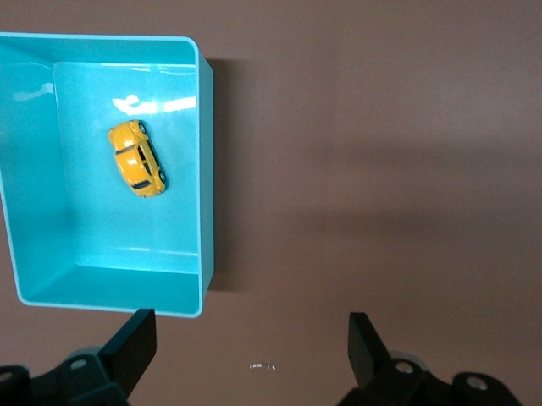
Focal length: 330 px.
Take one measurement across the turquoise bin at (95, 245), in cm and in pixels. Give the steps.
Physical span ~ 32.3 cm
Edges: (106, 35), (106, 309)
Span in the image = 309 - 35 = 274 px
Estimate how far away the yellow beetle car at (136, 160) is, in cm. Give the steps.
Physical span ~ 10.4 cm
Edges: (122, 123), (151, 196)
Span in the image = sqrt((151 - 122)**2 + (196 - 123)**2) = 79 px
Depth = focal length * physical span / span in the image = 330 * 10.4 / 79 = 43.4 cm
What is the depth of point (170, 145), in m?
0.462
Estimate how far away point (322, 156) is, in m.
0.450
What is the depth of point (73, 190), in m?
0.484
